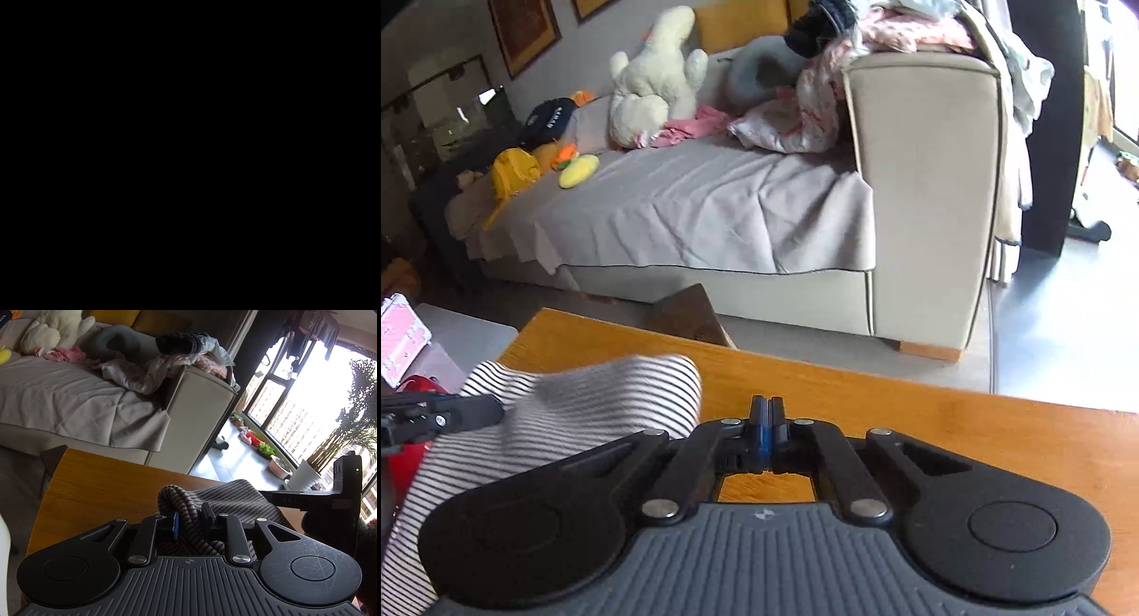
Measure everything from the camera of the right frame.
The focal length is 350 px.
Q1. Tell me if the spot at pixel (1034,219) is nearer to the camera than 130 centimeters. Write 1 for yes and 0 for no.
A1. 1

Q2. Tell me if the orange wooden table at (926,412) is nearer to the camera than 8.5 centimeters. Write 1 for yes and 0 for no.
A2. 0

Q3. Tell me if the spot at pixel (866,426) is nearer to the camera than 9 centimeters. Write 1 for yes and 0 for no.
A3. 0

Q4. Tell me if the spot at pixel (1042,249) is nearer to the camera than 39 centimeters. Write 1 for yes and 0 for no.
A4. 0

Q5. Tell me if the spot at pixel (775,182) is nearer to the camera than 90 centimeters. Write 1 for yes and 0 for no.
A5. 1

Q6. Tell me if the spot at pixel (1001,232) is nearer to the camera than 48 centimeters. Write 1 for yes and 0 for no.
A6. 0

